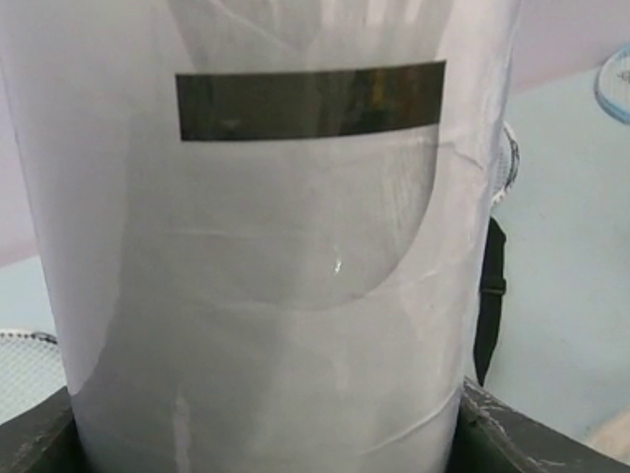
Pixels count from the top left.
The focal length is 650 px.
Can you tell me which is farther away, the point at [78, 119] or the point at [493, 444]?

The point at [493, 444].

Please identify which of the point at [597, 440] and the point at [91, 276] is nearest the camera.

The point at [91, 276].

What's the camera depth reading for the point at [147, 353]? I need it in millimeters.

76 mm.

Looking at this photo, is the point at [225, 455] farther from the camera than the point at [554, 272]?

No.

